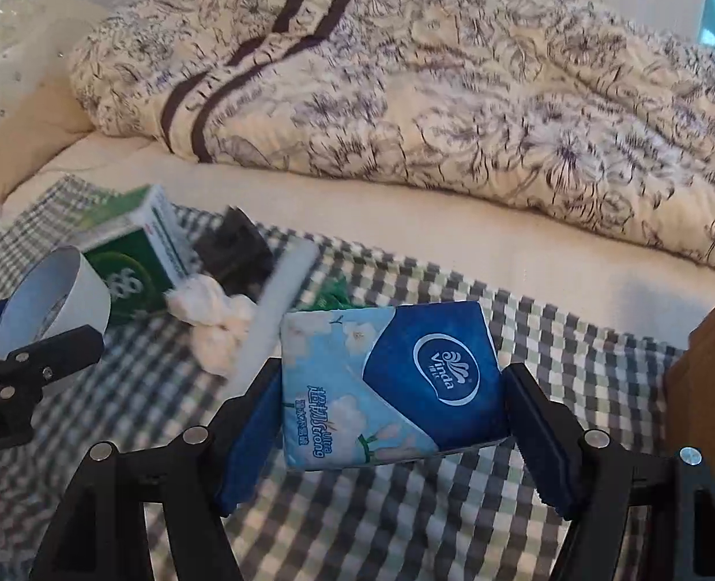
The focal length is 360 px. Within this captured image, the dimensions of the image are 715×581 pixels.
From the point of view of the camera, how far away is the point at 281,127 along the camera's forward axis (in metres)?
0.38

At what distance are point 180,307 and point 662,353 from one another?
1.147ft

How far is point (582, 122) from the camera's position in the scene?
31.2 cm

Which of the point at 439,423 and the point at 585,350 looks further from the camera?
the point at 585,350

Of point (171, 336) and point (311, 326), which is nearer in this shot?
point (311, 326)

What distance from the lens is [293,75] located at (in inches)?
18.23

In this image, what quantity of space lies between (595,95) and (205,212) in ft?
1.72

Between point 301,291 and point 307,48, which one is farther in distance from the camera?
point 307,48

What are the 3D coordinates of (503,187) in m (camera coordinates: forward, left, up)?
(0.314, -0.139, 0.099)

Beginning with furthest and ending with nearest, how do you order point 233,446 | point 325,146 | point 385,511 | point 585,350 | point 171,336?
point 325,146
point 171,336
point 585,350
point 385,511
point 233,446

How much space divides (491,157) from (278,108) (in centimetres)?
26.3

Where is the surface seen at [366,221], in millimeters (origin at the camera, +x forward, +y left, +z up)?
(336, -8, 65)

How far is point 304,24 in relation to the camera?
54.6 centimetres

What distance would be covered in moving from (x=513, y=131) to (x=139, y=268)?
347 mm

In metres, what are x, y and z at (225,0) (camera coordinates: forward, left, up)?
(0.549, 0.316, 0.621)

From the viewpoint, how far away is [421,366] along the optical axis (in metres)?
0.11

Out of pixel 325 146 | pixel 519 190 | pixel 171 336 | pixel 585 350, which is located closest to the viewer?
pixel 585 350

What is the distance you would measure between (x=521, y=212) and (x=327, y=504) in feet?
1.04

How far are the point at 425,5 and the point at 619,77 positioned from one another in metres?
0.43

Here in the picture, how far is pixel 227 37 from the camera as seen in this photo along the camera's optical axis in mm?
575

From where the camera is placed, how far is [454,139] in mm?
315

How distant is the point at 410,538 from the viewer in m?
0.15

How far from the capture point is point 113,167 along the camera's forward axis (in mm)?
491
